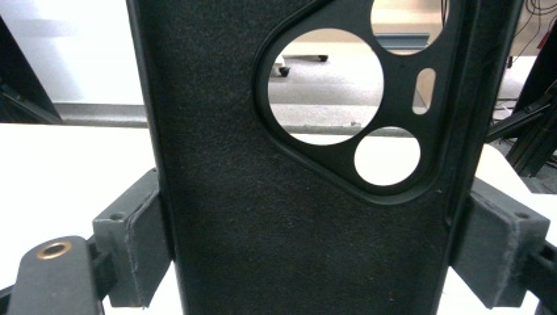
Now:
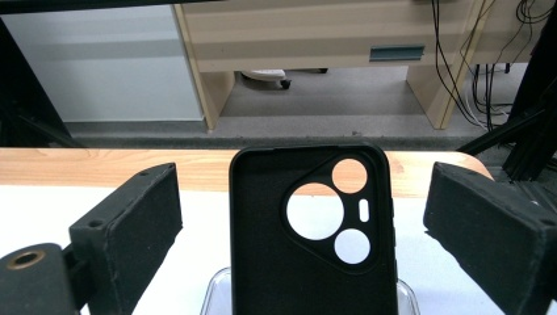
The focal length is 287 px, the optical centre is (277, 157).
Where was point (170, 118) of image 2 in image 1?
hidden
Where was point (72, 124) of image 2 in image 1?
[62, 105]
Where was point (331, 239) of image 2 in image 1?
moved
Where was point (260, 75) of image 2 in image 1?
hidden
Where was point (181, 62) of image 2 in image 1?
hidden
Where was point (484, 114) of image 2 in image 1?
hidden
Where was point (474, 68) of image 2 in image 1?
hidden
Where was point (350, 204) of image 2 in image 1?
moved
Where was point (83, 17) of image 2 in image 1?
out of view
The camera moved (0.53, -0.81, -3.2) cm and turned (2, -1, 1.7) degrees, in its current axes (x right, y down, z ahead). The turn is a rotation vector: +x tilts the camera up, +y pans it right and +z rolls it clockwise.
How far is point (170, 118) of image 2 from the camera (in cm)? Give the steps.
Match in image 1: hidden, so can't triangulate
Depth by eye: about 151.7 cm
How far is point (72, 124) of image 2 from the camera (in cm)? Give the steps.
Match in image 1: (62, 105)
Lens distortion: small
Without the rotation = (62, 105) rotated by (-2, 1, -1.7) degrees = (70, 122)
Parallax in x = 70 - 72 = -2 px, too small to triangulate
Depth by eye: about 159.4 cm
